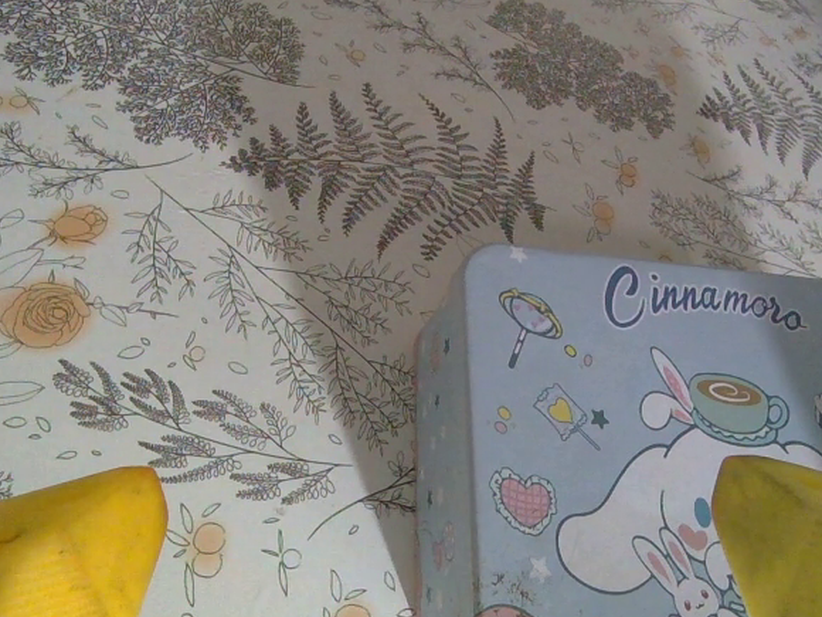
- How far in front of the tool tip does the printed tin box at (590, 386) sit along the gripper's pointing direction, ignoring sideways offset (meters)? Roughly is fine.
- 0.07 m.
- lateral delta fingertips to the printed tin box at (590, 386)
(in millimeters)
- For the printed tin box at (590, 386): 48 mm to the right.
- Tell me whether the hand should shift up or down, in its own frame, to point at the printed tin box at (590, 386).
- In the gripper's own frame, pointing straight at the printed tin box at (590, 386) requires the gripper to move down.
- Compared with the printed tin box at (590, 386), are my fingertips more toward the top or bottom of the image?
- The fingertips are closer to the bottom edge than the printed tin box at (590, 386).
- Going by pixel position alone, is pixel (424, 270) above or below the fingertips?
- Pixel (424, 270) appears above the fingertips in the picture.
